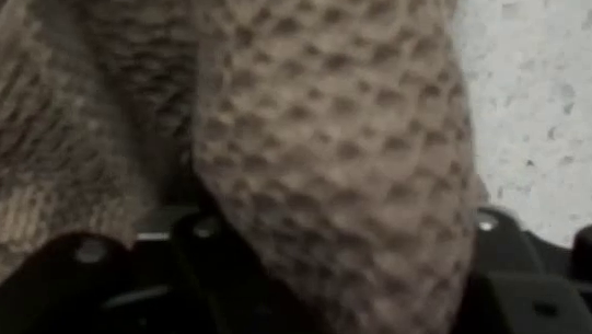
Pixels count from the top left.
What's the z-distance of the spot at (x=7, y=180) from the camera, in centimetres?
~15.5 centimetres
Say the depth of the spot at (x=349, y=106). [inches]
~4.3 inches
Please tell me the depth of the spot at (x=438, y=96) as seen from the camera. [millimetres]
~111 millimetres
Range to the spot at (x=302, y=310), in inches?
~4.0 inches
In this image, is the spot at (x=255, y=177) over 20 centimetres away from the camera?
no
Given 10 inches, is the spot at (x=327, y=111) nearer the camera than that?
yes
